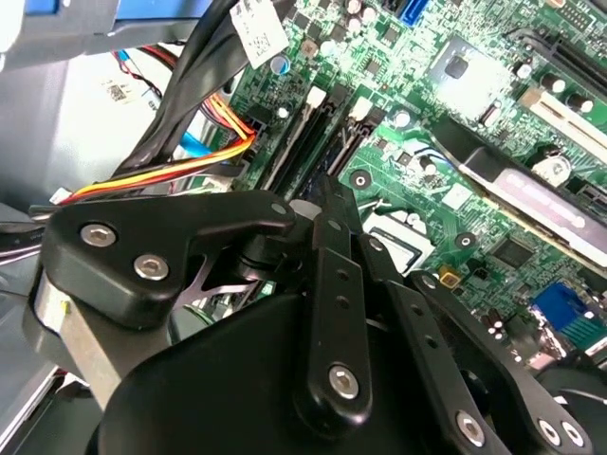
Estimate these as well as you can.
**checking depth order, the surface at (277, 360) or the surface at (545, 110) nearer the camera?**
surface at (277, 360)

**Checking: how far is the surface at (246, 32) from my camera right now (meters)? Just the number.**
0.109

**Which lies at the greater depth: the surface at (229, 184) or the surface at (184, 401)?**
surface at (229, 184)

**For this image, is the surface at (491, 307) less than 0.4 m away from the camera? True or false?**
True.

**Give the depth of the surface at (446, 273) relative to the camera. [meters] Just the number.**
0.225

